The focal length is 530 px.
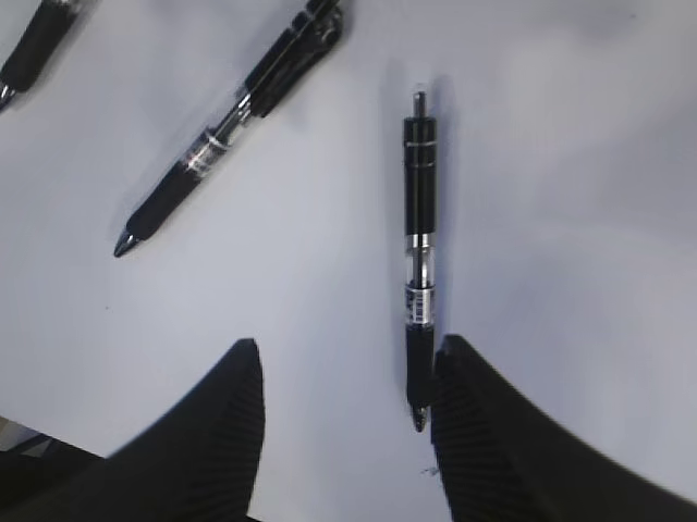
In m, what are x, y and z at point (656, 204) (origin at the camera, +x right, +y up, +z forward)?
(0.110, 0.013, 0.194)

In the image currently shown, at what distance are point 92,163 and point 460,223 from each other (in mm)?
152

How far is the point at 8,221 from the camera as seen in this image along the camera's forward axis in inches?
9.39

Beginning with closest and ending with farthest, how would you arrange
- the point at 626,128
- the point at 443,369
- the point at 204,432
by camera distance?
the point at 204,432 → the point at 443,369 → the point at 626,128

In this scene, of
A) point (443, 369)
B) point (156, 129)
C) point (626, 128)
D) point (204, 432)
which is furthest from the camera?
point (156, 129)

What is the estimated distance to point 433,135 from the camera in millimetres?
188

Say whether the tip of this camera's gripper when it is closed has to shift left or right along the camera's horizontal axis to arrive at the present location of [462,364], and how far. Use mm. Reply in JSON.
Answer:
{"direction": "right", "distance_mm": 22}

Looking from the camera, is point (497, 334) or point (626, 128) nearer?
point (626, 128)

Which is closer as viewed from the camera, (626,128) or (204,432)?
(204,432)

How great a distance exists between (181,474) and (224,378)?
0.090ft

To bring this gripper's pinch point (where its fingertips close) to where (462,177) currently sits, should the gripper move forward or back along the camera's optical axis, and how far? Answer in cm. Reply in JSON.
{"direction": "forward", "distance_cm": 8.1}

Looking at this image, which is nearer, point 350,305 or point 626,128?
point 626,128

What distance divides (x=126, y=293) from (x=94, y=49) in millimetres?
104

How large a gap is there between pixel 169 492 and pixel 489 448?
46 millimetres

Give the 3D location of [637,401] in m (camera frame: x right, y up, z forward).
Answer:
(0.118, -0.067, 0.222)

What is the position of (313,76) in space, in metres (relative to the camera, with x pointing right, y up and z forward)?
(-0.014, 0.061, 0.198)

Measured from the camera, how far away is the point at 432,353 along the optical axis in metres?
0.22

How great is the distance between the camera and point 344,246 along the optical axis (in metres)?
0.22

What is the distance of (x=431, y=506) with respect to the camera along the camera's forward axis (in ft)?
0.85

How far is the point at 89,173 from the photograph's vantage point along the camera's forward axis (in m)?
0.22

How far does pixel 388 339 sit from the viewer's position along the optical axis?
23.1cm

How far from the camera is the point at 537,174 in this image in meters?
0.20

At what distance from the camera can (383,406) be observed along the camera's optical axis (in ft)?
0.80

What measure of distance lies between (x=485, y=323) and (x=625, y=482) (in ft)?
0.51

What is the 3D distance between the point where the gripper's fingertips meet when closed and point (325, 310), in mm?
110

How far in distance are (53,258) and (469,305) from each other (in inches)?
7.26

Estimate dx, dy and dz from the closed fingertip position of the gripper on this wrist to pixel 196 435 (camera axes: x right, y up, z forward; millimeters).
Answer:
(-21, -3, -42)
